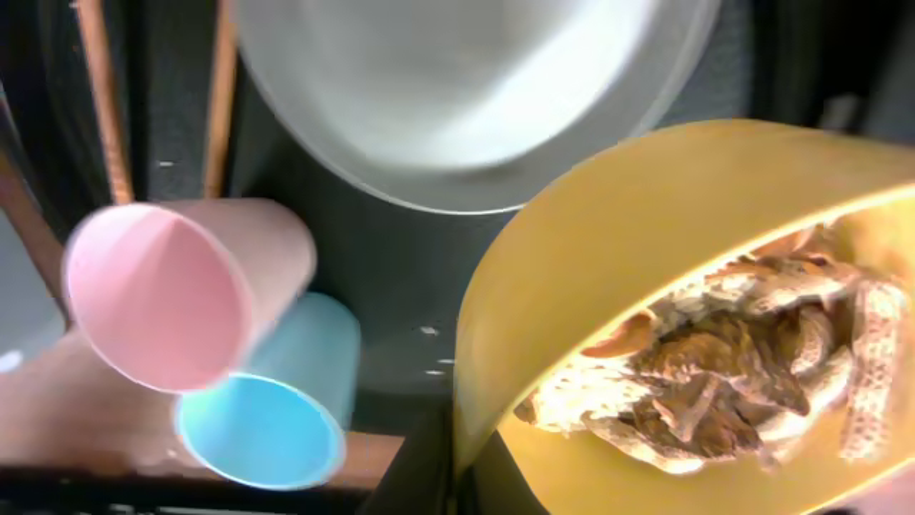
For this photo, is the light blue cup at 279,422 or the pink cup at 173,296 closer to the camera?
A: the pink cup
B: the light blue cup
A: the pink cup
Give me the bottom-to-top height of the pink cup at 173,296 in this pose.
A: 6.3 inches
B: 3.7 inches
B: 3.7 inches
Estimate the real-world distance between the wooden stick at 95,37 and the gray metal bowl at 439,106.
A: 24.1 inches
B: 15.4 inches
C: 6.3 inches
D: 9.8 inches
C: 6.3 inches
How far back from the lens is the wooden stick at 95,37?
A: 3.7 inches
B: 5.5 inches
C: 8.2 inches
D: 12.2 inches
C: 8.2 inches
